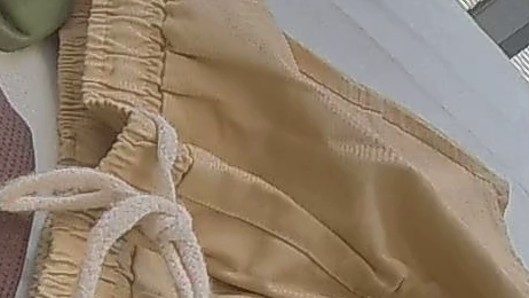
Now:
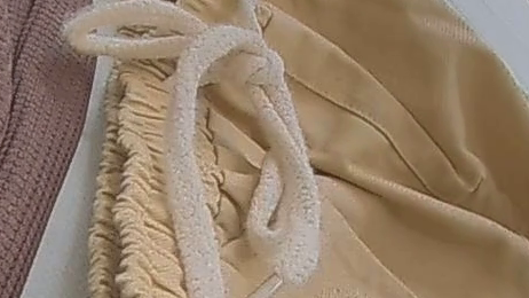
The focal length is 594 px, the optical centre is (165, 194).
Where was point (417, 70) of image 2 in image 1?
[337, 189]
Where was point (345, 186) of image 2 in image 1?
out of view
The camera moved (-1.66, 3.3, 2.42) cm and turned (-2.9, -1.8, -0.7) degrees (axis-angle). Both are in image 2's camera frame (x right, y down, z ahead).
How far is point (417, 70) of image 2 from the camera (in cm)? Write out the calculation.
Match in image 1: (337, 189)
Lens distortion: too large to triangulate
Depth by eye ≈ 20.2 cm
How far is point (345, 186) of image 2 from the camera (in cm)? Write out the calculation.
Match in image 1: out of view, so can't triangulate
Depth by eye ≈ 19.8 cm
